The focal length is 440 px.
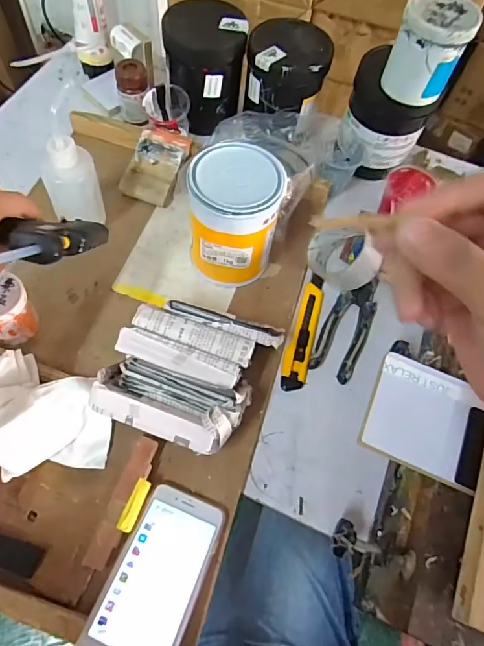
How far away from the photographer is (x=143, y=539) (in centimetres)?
42.5

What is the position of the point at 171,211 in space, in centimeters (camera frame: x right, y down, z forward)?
(-10.1, -15.9, 62.7)

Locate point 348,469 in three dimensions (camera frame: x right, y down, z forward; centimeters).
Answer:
(11.9, 16.4, 50.5)

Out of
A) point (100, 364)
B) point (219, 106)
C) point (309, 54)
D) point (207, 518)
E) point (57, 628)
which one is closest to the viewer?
point (57, 628)

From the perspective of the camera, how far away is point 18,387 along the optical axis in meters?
0.459

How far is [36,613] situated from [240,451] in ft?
0.768

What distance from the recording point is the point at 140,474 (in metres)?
0.450

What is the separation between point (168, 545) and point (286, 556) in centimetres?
16.7

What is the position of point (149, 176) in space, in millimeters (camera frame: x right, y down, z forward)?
(-129, -204, 613)

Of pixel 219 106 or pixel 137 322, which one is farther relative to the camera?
pixel 219 106

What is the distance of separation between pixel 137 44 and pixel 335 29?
28.26 inches

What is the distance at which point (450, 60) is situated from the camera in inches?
19.71

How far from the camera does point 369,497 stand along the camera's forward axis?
494 mm

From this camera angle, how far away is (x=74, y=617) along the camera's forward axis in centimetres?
38.8

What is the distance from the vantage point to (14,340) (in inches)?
20.14

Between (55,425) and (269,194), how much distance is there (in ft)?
1.076

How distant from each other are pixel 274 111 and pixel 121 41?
10.31 inches

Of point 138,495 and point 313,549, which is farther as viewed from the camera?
point 313,549

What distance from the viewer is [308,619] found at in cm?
50.3

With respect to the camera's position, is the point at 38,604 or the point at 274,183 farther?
the point at 274,183

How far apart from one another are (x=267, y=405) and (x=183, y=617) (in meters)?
0.222

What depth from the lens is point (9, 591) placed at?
38.8cm

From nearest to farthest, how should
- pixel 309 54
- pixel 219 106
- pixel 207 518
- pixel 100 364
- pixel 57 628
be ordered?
pixel 57 628
pixel 207 518
pixel 100 364
pixel 309 54
pixel 219 106
